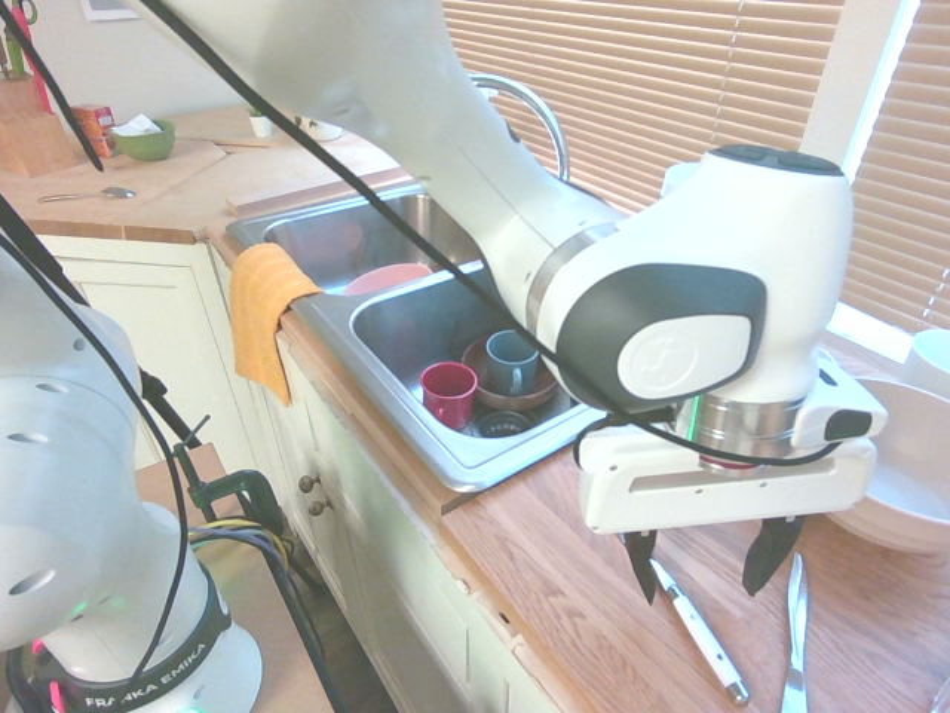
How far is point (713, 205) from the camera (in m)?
0.288
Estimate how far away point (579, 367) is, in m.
0.292
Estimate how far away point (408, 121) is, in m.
0.306
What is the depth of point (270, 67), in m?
0.205
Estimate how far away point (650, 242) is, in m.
0.287
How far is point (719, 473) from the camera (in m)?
0.396
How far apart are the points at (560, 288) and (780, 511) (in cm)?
25.0
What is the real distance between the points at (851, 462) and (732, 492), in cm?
7.8
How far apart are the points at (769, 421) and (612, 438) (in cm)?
9.6
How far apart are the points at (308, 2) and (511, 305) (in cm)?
21.4
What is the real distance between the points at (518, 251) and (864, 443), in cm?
25.2
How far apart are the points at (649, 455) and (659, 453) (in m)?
0.007
